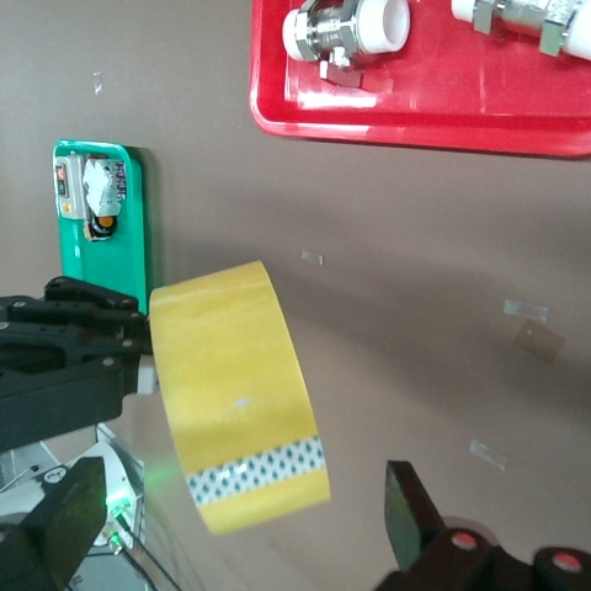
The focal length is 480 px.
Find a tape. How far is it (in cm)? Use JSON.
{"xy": [234, 390], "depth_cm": 19.8}
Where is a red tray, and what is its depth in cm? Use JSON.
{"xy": [461, 89], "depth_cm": 35.5}
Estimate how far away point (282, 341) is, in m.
0.205
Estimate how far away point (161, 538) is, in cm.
88.0
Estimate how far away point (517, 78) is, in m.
0.326
